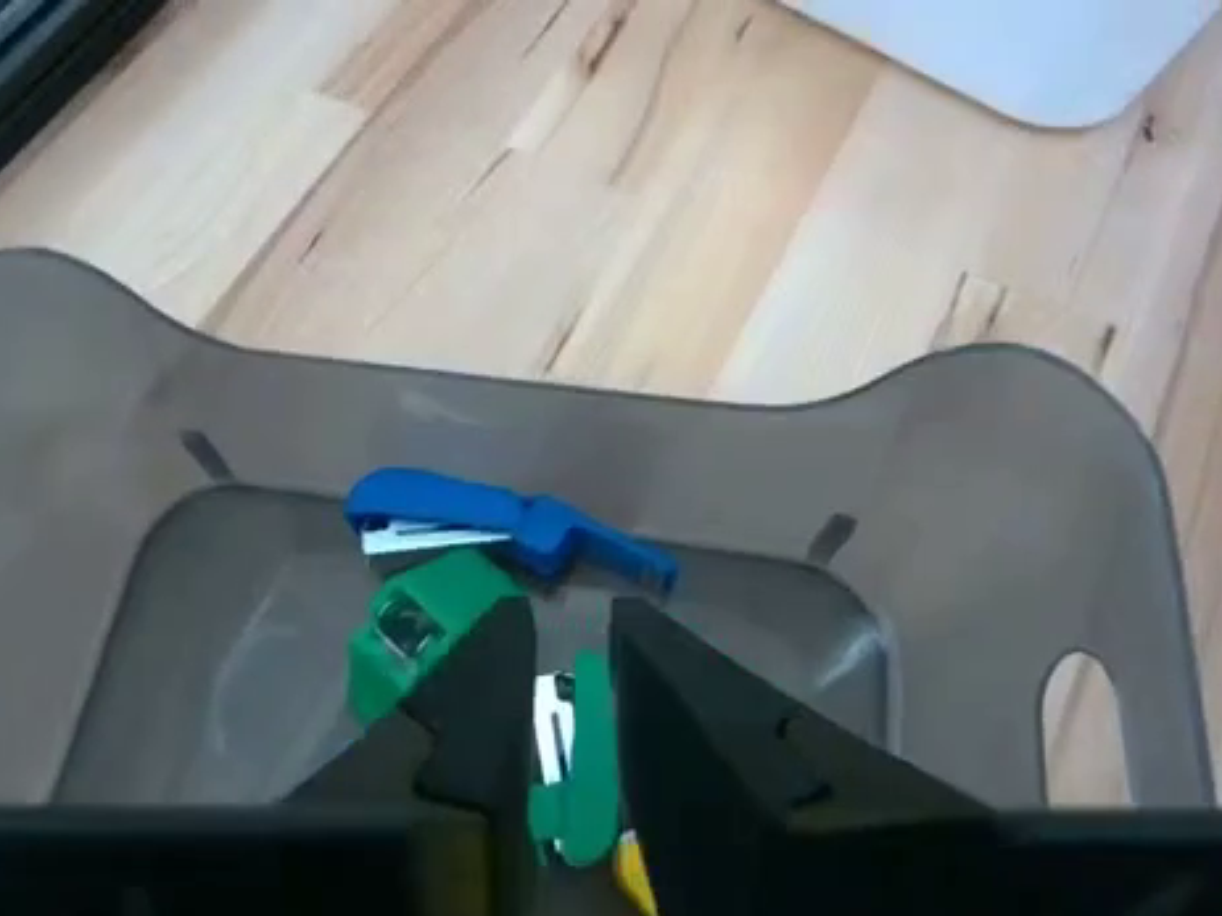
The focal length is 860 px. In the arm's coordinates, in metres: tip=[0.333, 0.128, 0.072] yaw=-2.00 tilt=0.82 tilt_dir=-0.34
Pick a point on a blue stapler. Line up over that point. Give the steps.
Blue stapler: pixel (486, 518)
Going straight down, the gripper lands at: (579, 713)
Offset right in the picture ≈ -0.018 m
Offset up in the picture ≈ 0.044 m
Picture right, in the arm's axes = (cos(yaw), sin(yaw)) = (cos(-2.00), sin(-2.00)) = (-0.416, -0.909)
Picture up, in the arm's axes = (-sin(yaw), cos(yaw)) = (0.909, -0.416)
Move = offset right · picture right + offset up · picture up = -0.018 · (-0.416, -0.909) + 0.044 · (0.909, -0.416) = (0.047, -0.002) m
Goal = tip + move = (0.333, 0.128) + (0.047, -0.002) = (0.380, 0.126) m
Length of the move = √(0.047² + (-0.002)²) = 0.047 m
Lined up to begin with (within 0.02 m)? 0.047 ≥ 0.02, so no
